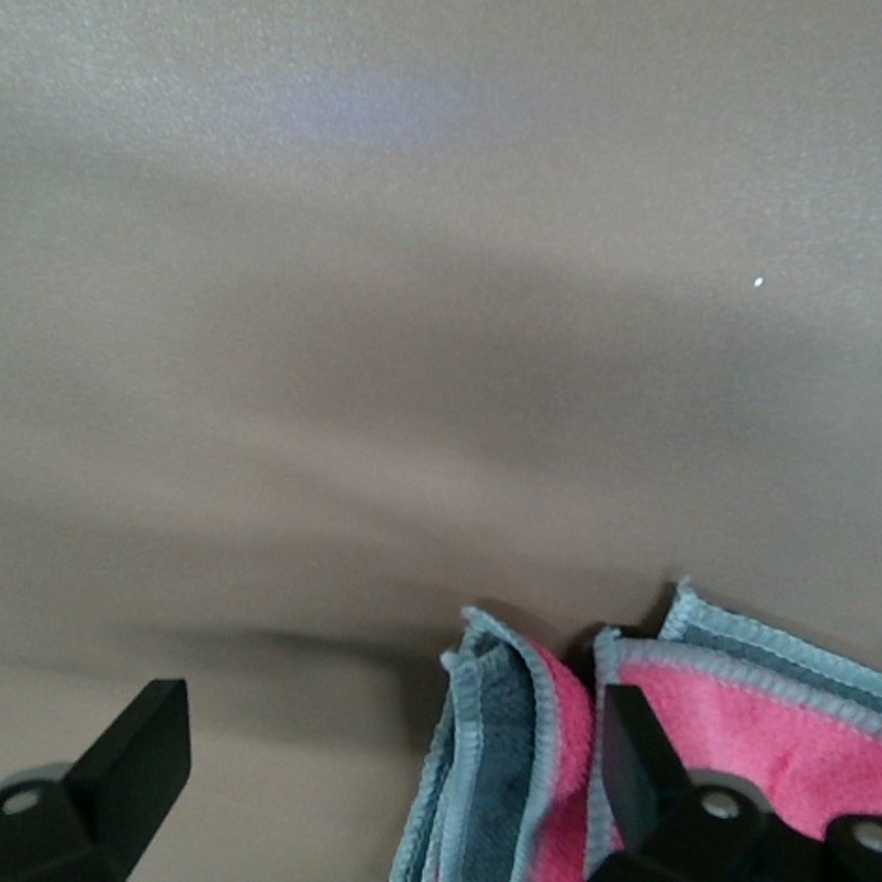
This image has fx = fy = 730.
Input: From the jaws, how far left or right is the towel at (785,750) in centimeters? No need to be exact. Count right as positive.
Output: 10
Input: Ignoring left-right and up-down, how far ahead of the fingers along the tool axis is the towel at (785,750) in centimeters? No need to be exact.
Output: 2
